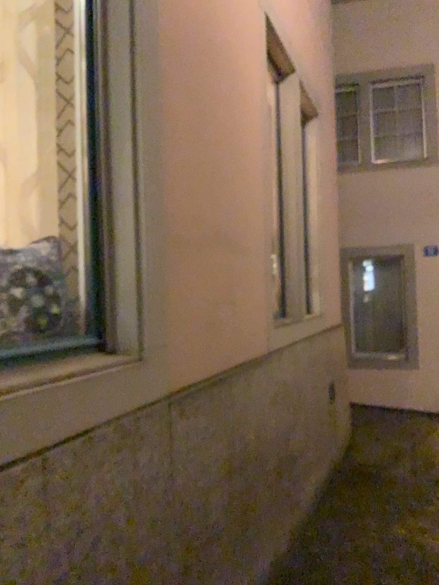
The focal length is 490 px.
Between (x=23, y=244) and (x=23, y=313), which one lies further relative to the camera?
(x=23, y=244)

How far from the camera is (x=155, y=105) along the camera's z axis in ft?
5.58

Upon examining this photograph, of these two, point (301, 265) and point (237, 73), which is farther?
point (301, 265)

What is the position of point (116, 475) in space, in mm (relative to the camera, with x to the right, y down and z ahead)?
(-284, 527, 1372)

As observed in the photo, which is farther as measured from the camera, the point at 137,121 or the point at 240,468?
the point at 240,468

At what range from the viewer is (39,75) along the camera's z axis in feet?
5.92

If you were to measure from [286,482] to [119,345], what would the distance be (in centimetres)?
198

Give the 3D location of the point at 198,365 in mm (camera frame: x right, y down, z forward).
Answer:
(-80, 326, 2018)

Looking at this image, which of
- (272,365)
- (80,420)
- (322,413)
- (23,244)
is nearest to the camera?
(80,420)

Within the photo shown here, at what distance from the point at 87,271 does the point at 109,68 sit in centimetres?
68

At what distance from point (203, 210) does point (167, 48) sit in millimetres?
649

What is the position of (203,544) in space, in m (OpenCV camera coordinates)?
(-0.06, 0.99, 1.89)

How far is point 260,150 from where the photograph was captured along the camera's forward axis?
3.07 meters

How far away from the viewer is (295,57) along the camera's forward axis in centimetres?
423

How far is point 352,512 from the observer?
3.74 meters

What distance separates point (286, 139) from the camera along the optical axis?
12.8 feet

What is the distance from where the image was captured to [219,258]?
231 centimetres

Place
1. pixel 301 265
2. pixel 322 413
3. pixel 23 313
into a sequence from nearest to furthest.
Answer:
pixel 23 313 → pixel 301 265 → pixel 322 413

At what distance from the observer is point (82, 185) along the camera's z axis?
1.63m

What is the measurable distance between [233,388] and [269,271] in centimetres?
105

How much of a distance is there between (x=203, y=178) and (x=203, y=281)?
45cm

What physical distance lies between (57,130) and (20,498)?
1.31 meters

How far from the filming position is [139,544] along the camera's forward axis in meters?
1.46
